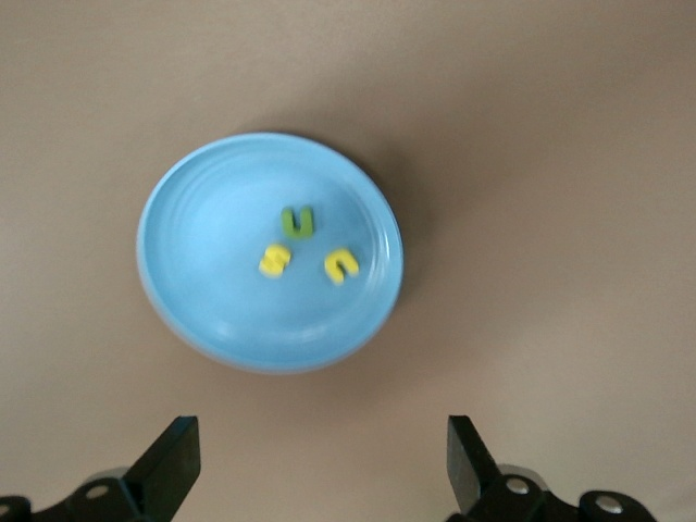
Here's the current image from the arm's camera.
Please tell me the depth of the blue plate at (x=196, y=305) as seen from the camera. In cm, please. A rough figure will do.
It's 34 centimetres away.

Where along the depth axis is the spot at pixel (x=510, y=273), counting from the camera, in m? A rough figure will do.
0.36 metres or so.

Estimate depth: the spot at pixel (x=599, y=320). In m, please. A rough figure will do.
Somewhere near 0.38 metres.

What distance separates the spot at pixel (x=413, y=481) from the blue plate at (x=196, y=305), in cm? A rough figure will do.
approx 31 centimetres

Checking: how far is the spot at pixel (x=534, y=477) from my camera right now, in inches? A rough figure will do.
It's about 19 inches away.

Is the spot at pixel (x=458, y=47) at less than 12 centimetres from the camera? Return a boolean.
False

